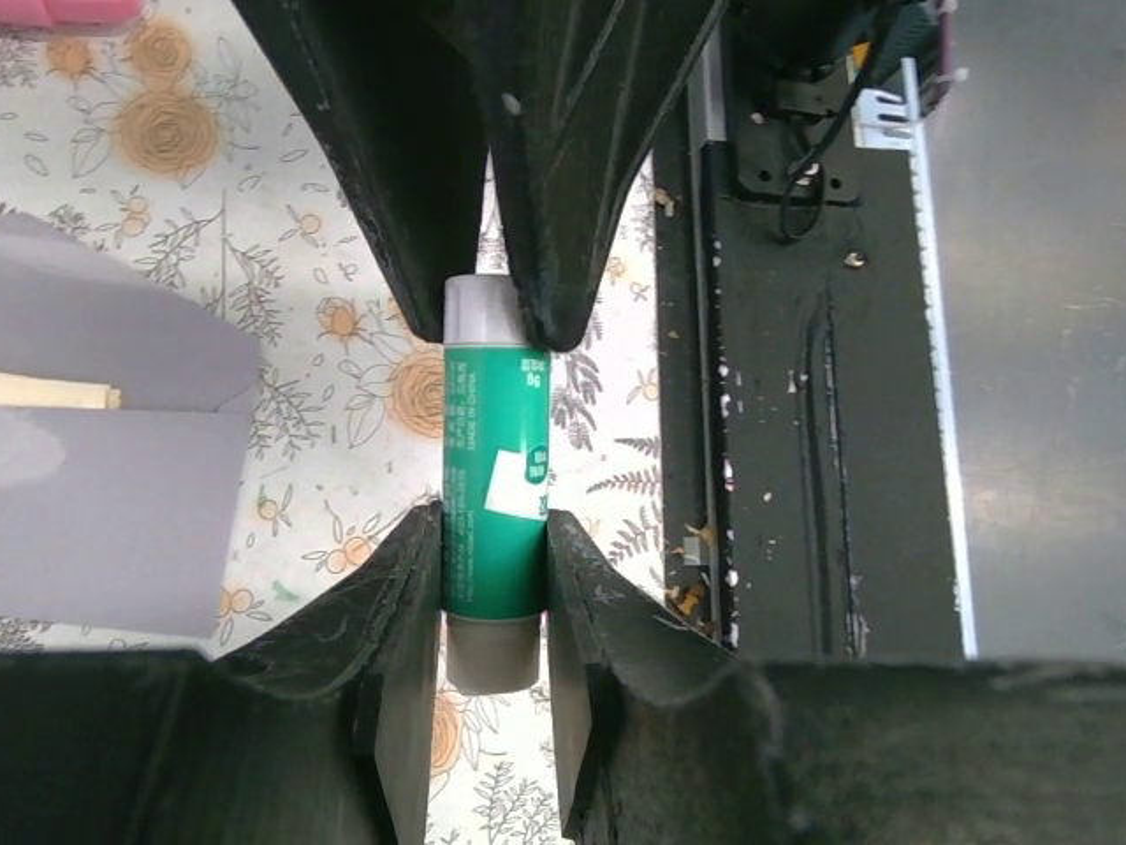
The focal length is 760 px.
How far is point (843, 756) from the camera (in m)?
0.03
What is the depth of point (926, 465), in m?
0.38
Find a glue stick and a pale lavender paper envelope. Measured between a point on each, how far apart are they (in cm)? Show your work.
Glue stick: at (493, 361), depth ≈ 12.8 cm
Pale lavender paper envelope: at (6, 511), depth ≈ 30.4 cm
Offset in the image plane ≈ 20.5 cm
Depth offset = 30.4 - 12.8 = 17.6 cm
Distance = sqrt(offset in the image plane^2 + depth offset^2) = sqrt(20.5^2 + 17.6^2) = 27.0 cm
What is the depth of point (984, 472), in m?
0.39
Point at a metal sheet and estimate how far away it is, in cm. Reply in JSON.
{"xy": [1089, 150], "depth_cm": 43.8}
